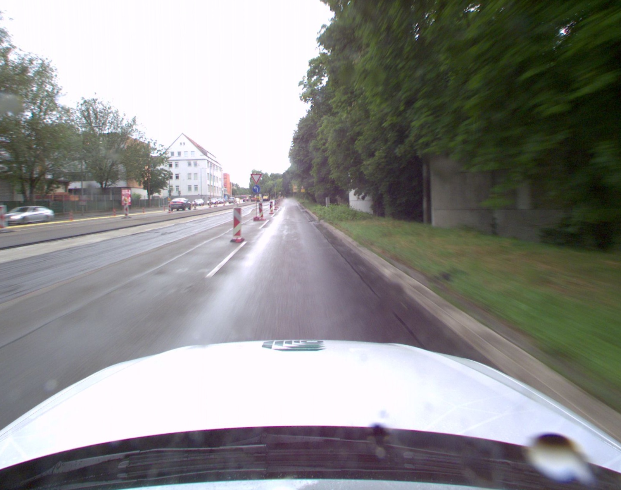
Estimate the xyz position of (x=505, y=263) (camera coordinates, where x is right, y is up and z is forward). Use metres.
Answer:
(3.74, -0.31, 7.63)

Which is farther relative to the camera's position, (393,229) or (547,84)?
(393,229)

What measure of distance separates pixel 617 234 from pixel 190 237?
510 inches

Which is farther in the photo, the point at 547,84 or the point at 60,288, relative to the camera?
the point at 547,84

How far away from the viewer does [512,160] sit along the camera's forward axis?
809cm

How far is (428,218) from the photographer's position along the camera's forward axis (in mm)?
19775

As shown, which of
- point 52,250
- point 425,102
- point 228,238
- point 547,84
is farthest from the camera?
point 228,238

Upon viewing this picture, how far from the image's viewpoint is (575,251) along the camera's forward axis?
8056mm

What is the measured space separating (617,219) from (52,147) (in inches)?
1361

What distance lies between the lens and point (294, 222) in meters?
22.9

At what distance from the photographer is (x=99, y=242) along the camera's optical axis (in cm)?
1362

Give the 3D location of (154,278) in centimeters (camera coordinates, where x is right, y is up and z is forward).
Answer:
(-307, -62, 730)

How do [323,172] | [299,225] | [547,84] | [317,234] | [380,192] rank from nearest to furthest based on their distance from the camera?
[547,84], [317,234], [299,225], [380,192], [323,172]

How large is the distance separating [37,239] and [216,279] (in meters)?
10.5

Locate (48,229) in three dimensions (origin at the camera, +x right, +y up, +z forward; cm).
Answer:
(-1275, 74, 1751)

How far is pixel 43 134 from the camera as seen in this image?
99.6 feet

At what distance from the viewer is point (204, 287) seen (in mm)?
6519

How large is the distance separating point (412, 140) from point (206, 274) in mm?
10175

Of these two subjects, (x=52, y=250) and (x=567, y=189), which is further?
(x=52, y=250)

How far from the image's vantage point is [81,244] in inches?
512

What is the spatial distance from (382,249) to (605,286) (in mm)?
4983

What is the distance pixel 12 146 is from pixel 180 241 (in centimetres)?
2126

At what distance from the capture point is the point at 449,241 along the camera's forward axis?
10.2m
